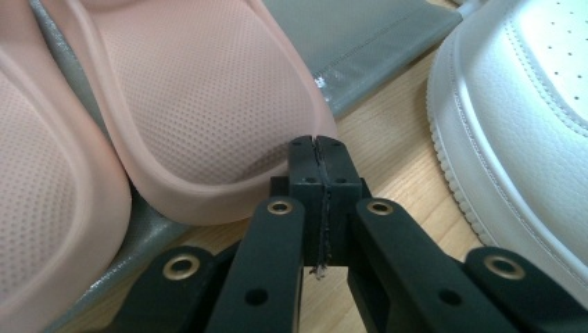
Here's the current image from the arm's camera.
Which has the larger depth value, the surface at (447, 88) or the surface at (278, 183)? the surface at (447, 88)
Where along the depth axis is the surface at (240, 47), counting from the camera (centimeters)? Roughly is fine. 14 cm
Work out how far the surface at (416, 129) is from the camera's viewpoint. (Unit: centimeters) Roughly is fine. 17 cm
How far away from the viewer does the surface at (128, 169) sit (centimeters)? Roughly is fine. 12 cm
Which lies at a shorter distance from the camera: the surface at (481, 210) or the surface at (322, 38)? the surface at (481, 210)
